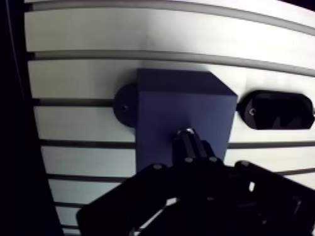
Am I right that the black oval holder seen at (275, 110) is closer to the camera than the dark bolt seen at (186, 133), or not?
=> no
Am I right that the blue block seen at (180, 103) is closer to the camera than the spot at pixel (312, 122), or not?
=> yes
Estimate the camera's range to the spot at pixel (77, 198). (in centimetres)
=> Somewhere near 29.4 centimetres.
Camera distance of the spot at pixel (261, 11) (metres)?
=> Looks like 0.214 metres.
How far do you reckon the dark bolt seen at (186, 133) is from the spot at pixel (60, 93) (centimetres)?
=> approx 13.7 centimetres
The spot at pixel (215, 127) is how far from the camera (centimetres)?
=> The depth is 18.5 centimetres.
